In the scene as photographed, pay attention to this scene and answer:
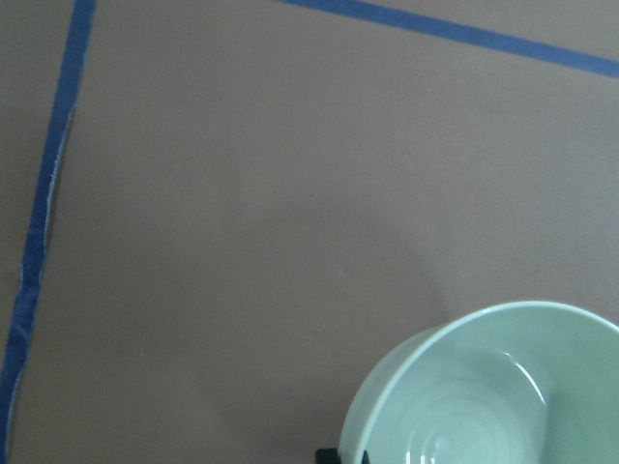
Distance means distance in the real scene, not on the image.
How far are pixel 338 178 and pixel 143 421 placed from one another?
146 mm

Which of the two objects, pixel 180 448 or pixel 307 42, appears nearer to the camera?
pixel 180 448

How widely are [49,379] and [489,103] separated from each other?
0.255m

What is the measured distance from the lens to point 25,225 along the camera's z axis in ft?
0.662

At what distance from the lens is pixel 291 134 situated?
224mm

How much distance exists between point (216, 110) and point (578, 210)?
0.200 metres

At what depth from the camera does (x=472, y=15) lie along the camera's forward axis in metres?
0.244

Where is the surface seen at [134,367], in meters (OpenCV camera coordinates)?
(-0.080, 0.061, 0.204)

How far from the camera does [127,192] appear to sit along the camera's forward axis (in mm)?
209

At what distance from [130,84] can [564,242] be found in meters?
0.237

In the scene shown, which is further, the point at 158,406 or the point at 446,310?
the point at 446,310

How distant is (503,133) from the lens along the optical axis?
0.795ft

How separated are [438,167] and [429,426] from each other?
128mm

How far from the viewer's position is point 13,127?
0.204m

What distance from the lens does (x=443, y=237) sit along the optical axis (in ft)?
0.762

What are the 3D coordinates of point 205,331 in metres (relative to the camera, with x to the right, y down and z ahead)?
(-0.049, 0.045, 0.210)

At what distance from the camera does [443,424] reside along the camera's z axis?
0.687ft

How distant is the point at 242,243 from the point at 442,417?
12.4 cm

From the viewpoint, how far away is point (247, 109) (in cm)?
22.1

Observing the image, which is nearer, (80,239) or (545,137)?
(80,239)

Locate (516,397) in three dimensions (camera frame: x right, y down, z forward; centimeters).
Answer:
(9.7, 7.7, 21.1)
